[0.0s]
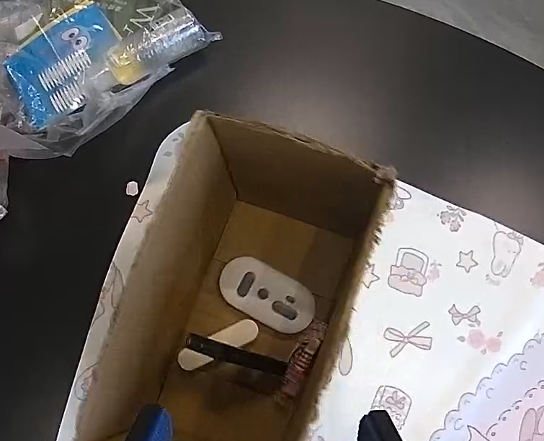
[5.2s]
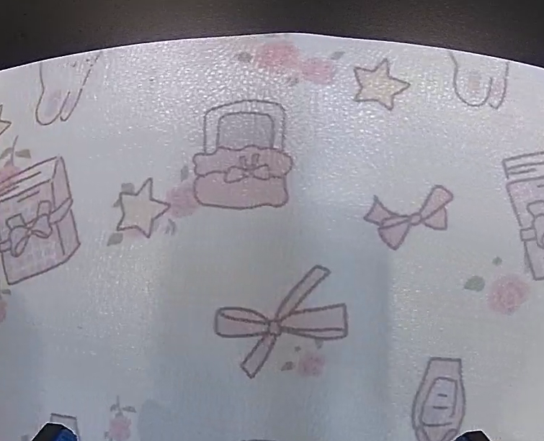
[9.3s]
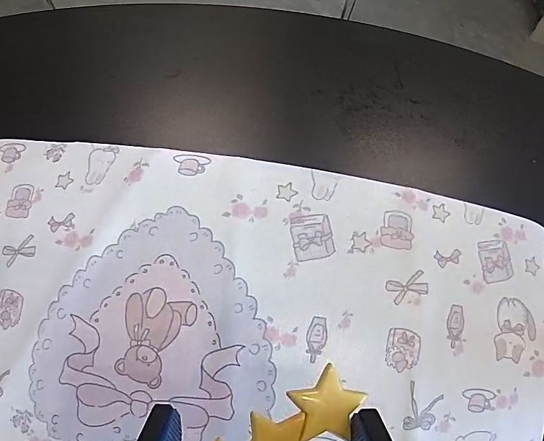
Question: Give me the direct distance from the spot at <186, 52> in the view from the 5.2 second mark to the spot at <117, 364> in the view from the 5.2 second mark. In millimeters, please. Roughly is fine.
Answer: 105 millimetres.

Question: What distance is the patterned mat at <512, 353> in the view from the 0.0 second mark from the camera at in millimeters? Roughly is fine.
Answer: 326 millimetres.

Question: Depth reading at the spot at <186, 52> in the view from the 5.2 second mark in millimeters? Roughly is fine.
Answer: 142 millimetres.

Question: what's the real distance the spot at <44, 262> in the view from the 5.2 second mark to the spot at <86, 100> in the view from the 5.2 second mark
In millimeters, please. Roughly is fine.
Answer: 58 millimetres.

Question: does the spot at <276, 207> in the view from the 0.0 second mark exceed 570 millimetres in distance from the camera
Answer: No.

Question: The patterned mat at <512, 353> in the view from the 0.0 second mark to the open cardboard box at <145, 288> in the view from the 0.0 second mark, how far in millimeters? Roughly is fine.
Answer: 299 millimetres.

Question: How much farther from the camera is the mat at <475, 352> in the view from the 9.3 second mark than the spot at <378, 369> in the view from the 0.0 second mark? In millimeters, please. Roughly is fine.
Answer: 49 millimetres.

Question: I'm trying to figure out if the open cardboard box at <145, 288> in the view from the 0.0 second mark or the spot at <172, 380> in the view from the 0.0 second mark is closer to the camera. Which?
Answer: The open cardboard box at <145, 288> in the view from the 0.0 second mark.

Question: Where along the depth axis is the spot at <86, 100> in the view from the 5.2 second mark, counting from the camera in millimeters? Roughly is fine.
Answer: 144 millimetres.

